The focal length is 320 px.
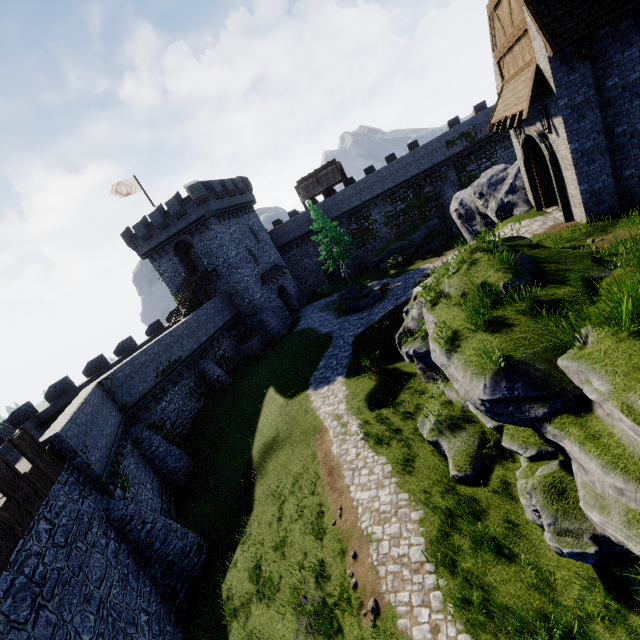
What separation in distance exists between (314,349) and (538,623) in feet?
66.2

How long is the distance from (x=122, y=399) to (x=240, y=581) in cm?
1387

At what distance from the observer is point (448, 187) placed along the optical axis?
37219 millimetres

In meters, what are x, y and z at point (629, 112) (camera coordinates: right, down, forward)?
(10.22, -6.85, 10.57)

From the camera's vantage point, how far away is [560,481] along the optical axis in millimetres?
6770

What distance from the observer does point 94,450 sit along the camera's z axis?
1459 cm

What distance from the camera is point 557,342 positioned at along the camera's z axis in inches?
273

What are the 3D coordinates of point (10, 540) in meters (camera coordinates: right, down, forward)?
(-8.27, 5.89, 8.55)

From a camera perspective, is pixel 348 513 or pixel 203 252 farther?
pixel 203 252

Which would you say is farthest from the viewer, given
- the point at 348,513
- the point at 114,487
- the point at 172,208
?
the point at 172,208

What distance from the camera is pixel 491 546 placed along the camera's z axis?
7930 millimetres

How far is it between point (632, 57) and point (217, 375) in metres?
29.5

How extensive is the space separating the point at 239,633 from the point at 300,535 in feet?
11.2

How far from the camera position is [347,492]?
11883 mm

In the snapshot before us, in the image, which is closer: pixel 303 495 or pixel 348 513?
pixel 348 513

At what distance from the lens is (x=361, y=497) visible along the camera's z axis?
37.1 ft

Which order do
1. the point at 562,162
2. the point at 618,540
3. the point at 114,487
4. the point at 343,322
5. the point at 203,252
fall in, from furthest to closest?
the point at 203,252 > the point at 343,322 > the point at 114,487 > the point at 562,162 > the point at 618,540

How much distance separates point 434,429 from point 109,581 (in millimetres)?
12428

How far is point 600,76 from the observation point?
10367 mm

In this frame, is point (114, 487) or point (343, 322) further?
point (343, 322)

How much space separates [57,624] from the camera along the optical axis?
8.31m

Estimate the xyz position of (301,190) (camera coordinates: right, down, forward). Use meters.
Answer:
(-2.48, -17.34, 42.84)

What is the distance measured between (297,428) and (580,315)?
48.0ft
